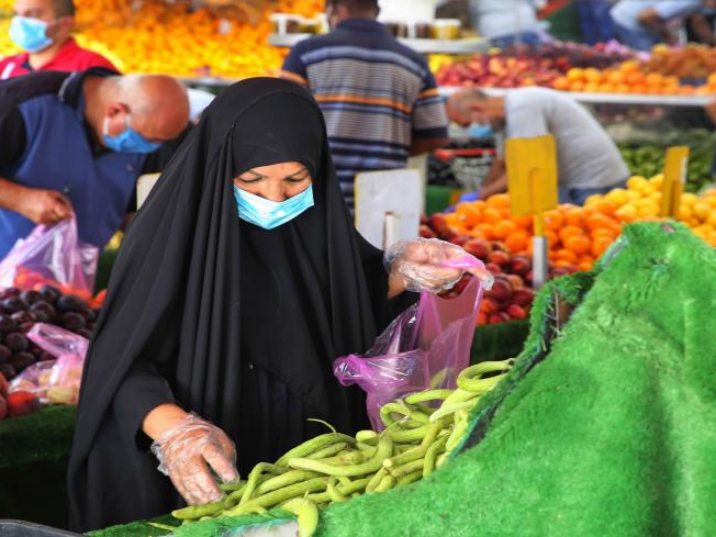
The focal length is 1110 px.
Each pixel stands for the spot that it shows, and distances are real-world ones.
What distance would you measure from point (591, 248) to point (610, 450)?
3909mm

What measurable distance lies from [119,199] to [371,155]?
143 centimetres

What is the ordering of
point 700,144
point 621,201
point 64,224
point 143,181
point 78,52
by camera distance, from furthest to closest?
1. point 700,144
2. point 621,201
3. point 78,52
4. point 64,224
5. point 143,181

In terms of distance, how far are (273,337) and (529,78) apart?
649 centimetres

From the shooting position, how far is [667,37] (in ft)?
36.2

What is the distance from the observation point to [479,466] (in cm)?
134

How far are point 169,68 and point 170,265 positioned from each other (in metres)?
6.39

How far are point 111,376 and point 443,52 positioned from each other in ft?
20.5

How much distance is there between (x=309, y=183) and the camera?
88.5 inches

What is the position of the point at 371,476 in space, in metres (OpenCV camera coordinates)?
(0.02, 0.33, 1.76)

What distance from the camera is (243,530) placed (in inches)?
57.5

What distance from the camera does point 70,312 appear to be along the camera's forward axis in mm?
3757

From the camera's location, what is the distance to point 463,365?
2.28m

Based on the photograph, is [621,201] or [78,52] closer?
[78,52]

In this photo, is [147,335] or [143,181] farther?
[143,181]

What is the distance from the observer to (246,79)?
2.30 meters

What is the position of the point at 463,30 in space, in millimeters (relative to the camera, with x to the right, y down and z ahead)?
(963, -2166, 10075)

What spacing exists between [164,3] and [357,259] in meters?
6.70

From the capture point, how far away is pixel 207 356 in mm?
2167

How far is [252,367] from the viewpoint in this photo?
2.30 meters

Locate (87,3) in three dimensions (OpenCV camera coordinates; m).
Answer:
(-2.04, -1.99, 8.27)

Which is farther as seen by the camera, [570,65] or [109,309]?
[570,65]

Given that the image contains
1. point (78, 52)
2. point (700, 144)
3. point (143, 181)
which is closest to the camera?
point (143, 181)
